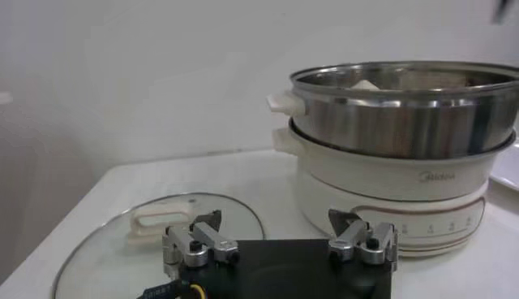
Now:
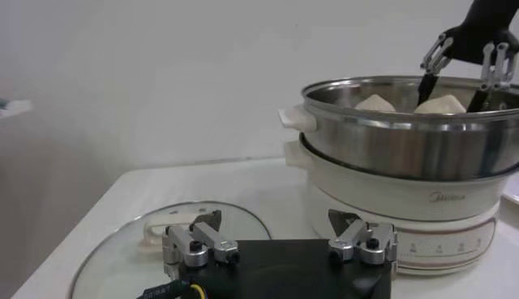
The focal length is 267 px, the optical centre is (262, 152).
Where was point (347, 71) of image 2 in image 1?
[336, 59]
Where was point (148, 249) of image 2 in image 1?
[137, 241]
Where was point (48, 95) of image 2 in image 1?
[28, 88]
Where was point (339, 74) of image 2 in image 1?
[326, 62]
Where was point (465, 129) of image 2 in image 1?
[453, 105]
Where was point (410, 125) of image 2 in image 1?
[400, 103]
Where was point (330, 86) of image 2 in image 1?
[318, 73]
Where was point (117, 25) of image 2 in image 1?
[100, 14]
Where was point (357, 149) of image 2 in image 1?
[346, 131]
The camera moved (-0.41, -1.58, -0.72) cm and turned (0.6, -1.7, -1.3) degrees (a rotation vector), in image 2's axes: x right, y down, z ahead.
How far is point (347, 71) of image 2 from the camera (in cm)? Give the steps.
In image 1: (336, 59)
Lens distortion: small
Corrected for the turn = (336, 59) rotated by (-0.6, 1.7, 1.3) degrees = (346, 63)
Shift in y = 63 - 71 = -8 px, too small to triangulate
Depth by eye ≈ 65.6 cm
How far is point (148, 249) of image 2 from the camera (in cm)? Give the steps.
In image 1: (137, 241)
Lens distortion: small
Corrected for the turn = (137, 241) rotated by (-0.6, 1.7, 1.3) degrees = (144, 240)
Shift in y = 240 - 249 = -9 px, too small to triangulate
Depth by eye ≈ 38.3 cm
